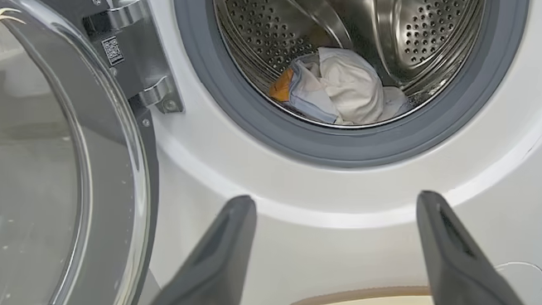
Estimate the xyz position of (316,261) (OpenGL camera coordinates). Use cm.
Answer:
(5.8, -13.7, -51.5)

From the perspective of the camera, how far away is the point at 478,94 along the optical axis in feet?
1.253

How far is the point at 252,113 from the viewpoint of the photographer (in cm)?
43.1

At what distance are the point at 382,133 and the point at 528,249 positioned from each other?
9.60 inches

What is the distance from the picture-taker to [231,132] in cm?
44.7

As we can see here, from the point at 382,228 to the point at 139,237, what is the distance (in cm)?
28.5

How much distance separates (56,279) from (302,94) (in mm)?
331

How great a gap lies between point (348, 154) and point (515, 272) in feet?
0.913

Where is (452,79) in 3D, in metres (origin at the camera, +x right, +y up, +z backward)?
(0.194, 0.077, -0.415)

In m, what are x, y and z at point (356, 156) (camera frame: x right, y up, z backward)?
(0.094, -0.006, -0.447)

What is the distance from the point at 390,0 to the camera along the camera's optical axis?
2.192 feet

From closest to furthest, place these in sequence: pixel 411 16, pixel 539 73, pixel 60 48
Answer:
pixel 60 48 → pixel 539 73 → pixel 411 16

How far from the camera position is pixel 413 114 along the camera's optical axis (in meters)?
0.426

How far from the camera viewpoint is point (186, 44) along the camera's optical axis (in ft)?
1.296

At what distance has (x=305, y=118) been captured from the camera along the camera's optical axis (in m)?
0.539

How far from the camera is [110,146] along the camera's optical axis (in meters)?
0.286

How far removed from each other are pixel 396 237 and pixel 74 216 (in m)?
0.330

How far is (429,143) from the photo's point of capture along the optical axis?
0.420m

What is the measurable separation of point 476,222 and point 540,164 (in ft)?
0.327

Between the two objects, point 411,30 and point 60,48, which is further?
point 411,30

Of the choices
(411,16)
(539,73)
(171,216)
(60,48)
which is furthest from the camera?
(411,16)

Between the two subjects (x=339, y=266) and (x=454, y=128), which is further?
(x=339, y=266)

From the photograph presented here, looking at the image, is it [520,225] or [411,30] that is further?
[411,30]
